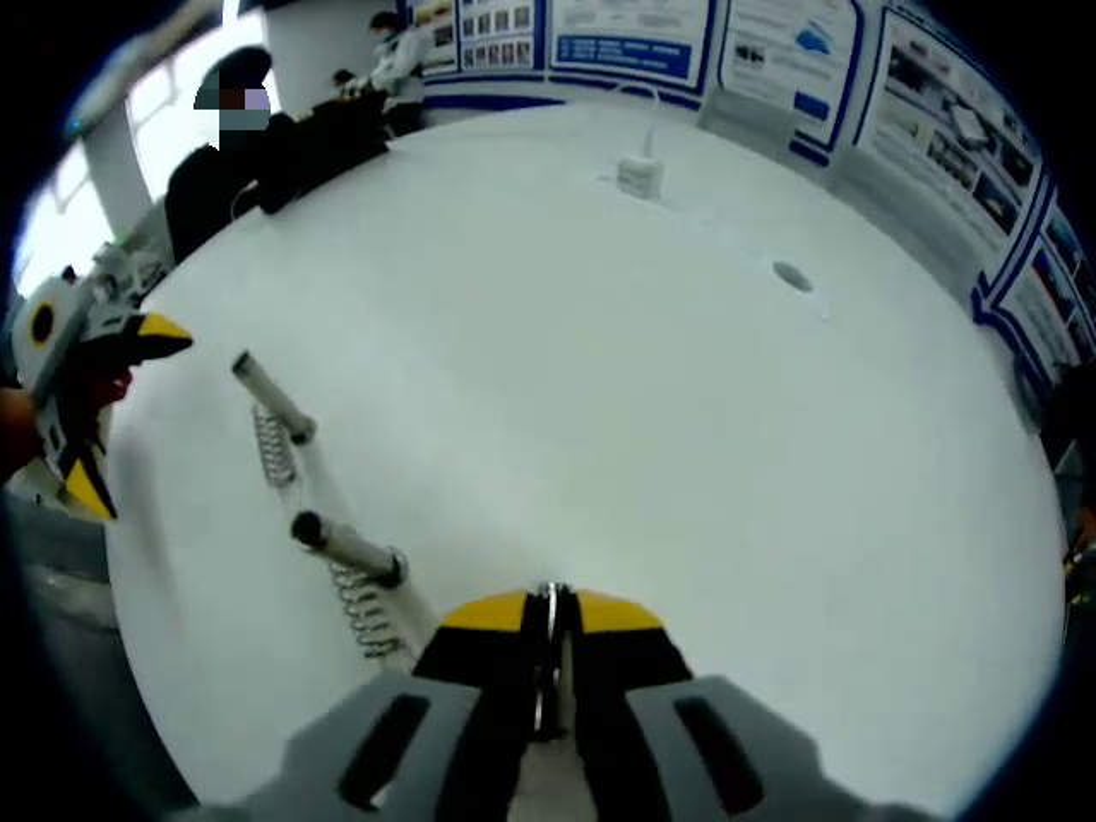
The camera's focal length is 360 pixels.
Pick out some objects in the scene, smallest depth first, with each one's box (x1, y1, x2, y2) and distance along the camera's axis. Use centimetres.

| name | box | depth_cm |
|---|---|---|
| metal cylinder | [291, 510, 408, 589] | 8.2 |
| metal cylinder | [231, 351, 317, 445] | 10.5 |
| metal spring | [329, 562, 402, 659] | 10.8 |
| metal spring | [252, 404, 296, 488] | 14.0 |

